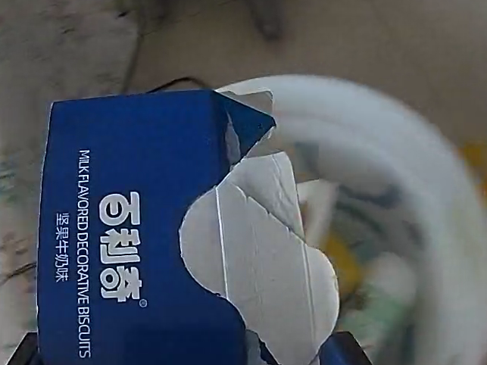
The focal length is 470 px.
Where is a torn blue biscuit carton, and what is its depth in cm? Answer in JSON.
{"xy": [187, 307], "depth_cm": 10.5}
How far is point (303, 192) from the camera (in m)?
0.22
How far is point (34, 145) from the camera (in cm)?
26.3
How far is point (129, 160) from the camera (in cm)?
11.8
